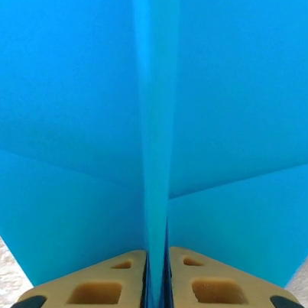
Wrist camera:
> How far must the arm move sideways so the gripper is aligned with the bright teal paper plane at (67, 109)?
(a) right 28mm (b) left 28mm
b
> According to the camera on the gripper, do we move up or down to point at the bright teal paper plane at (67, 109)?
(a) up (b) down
a
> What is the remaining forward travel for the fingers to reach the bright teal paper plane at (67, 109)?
19mm
